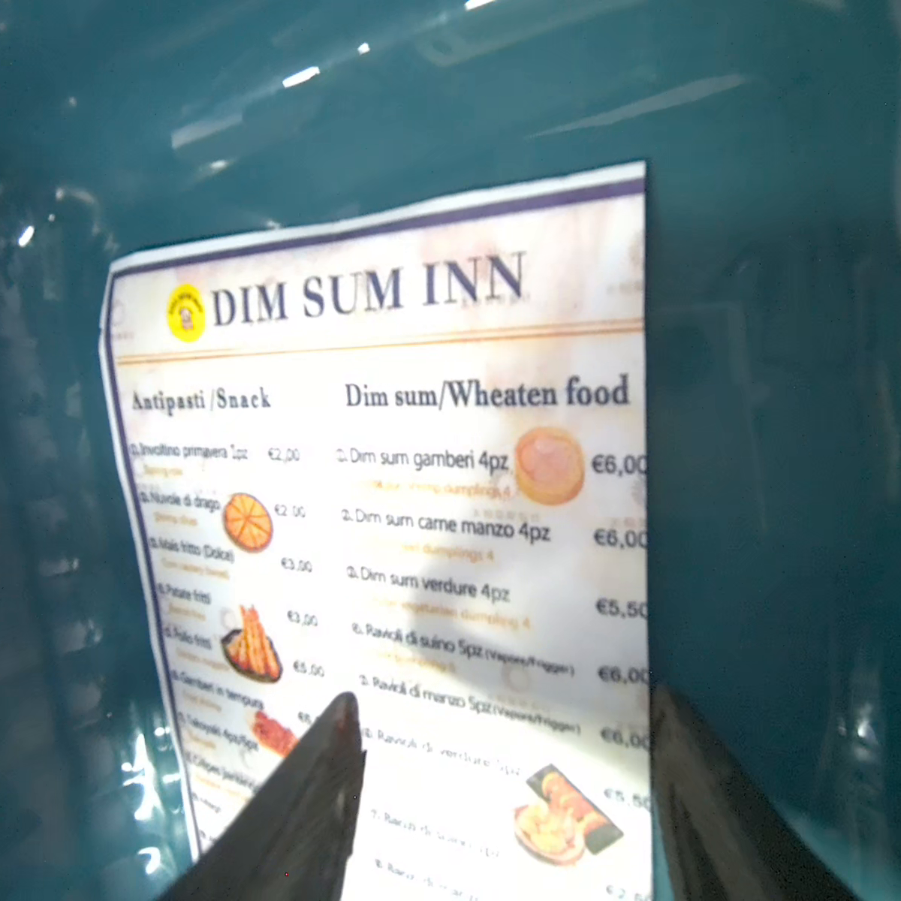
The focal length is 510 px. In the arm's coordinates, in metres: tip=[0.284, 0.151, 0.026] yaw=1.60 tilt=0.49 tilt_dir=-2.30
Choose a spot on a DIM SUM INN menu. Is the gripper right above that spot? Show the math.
DIM SUM INN menu: pixel (376, 383)
Going straight down, the gripper lands at: (521, 697)
Offset right in the image ≈ -0.029 m
Offset up in the image ≈ 0.060 m
Image right, in the arm's axes = (cos(yaw), sin(yaw)) = (cos(1.60), sin(1.60)) = (-0.029, 1.000)
Image up, in the arm's axes = (-sin(yaw), cos(yaw)) = (-1.000, -0.029)
Move = offset right × image right + offset up × image up = -0.029 × (-0.029, 1.000) + 0.060 × (-1.000, -0.029) = (-0.059, -0.031) m
Target = tip + move = (0.284, 0.151) + (-0.059, -0.031) = (0.225, 0.120) m
Length of the move = √((-0.059)² + (-0.031)²) = 0.067 m
Lined up (within 0.02 m)? 0.067 ≥ 0.02, so no
